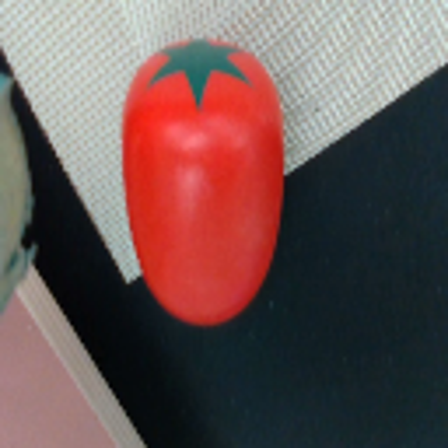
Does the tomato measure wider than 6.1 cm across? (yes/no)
no
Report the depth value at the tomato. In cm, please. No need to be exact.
approx. 11 cm
